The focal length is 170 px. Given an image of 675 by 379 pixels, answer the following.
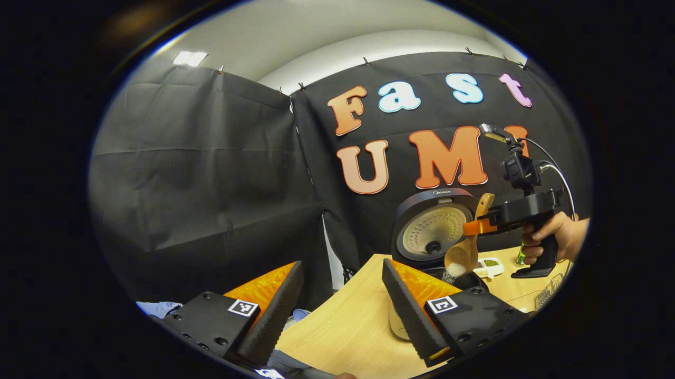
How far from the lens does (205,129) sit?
1.621ft

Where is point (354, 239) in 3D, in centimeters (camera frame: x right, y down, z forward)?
(10.5, 38.5, 113.3)

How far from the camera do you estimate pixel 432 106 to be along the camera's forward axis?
643 millimetres

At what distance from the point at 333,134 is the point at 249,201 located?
2.174ft

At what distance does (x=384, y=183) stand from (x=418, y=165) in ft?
0.690

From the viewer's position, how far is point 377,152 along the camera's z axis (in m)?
0.837

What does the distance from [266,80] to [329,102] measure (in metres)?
1.236

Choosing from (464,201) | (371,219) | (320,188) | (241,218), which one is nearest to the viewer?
(464,201)

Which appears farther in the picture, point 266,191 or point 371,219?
point 371,219

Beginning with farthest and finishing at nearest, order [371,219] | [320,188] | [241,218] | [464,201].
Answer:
[320,188] > [371,219] > [241,218] > [464,201]

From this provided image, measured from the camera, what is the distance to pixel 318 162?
3.579 ft

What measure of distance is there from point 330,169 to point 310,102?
597 millimetres

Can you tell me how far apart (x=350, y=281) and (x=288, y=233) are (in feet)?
1.441

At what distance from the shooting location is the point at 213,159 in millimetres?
532

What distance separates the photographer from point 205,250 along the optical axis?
1.418ft

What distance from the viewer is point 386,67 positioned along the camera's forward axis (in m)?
0.731

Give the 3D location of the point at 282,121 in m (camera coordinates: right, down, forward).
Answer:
(-0.378, -0.529, 1.003)

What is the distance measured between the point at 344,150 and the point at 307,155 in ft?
0.980

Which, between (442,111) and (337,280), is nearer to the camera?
(442,111)

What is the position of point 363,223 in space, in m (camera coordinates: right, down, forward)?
(0.146, 0.226, 1.001)

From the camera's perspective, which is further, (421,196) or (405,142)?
(405,142)

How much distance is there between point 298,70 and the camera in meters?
1.185

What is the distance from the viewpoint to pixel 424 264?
1.282 feet
